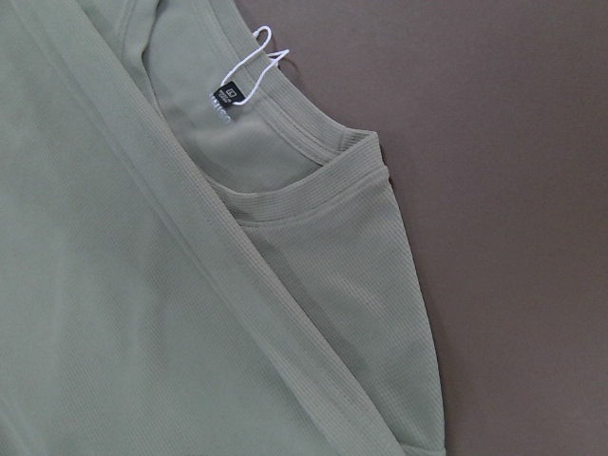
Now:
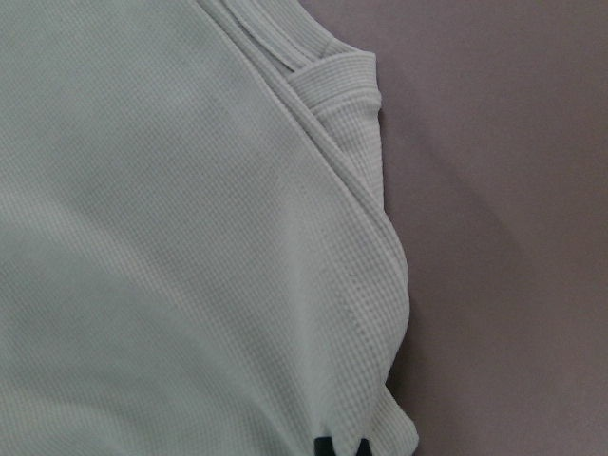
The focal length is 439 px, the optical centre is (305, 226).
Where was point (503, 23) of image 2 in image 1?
[512, 129]
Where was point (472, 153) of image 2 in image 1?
[490, 233]
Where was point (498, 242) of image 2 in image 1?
[513, 303]
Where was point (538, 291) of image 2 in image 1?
[547, 341]
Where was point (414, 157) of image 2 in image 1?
[443, 237]
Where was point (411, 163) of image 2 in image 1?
[441, 242]
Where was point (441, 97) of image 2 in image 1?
[463, 190]
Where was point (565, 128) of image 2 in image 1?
[566, 212]
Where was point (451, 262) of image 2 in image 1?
[476, 318]
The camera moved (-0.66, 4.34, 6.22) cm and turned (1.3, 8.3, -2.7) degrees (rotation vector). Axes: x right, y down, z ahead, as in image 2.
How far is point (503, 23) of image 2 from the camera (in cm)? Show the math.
Match in image 1: (512, 129)
Lens distortion: small
Corrected for the turn = (512, 129) rotated by (-1.3, -8.3, 2.7) degrees = (442, 152)
Disparity in y = 152 - 23 = 129 px
Pixels from centre = 152 - 226 = -74 px
Depth = (focal length * move down - pixels from centre * move ahead) / disparity = (439 * 4.34 - (-74) * 6.22) / 129 = (1905.26 - (-460.28)) / 129 = 2365.54 / 129 = 18.3 cm
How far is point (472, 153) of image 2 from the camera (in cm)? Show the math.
Match in image 1: (490, 233)
Lens distortion: small
Corrected for the turn = (490, 233) rotated by (-1.3, -8.3, 2.7) degrees = (418, 249)
Disparity in y = 249 - 153 = 96 px
Pixels from centre = 249 - 226 = 23 px
Depth = (focal length * move down - pixels from centre * move ahead) / disparity = (439 * 4.34 - 23 * 6.22) / 96 = (1905.26 - 143.06) / 96 = 1762.2 / 96 = 18.4 cm
